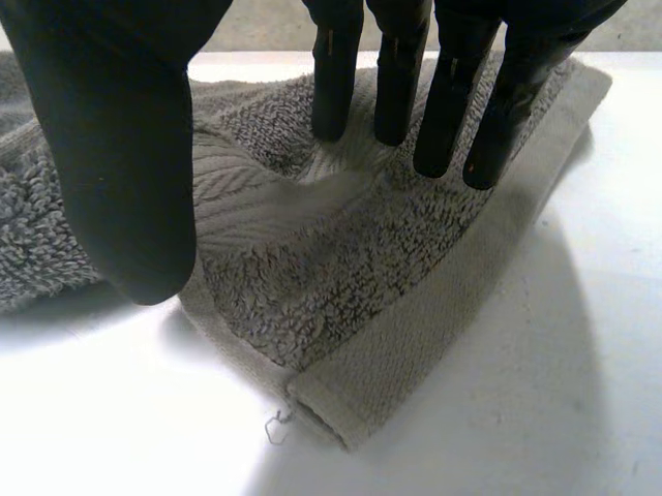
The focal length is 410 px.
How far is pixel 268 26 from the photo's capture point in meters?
0.662

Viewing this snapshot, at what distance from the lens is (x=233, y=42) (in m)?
0.694

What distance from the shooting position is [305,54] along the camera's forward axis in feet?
2.102

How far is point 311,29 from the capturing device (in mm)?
644

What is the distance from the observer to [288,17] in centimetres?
64.4

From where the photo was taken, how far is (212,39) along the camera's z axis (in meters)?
0.701
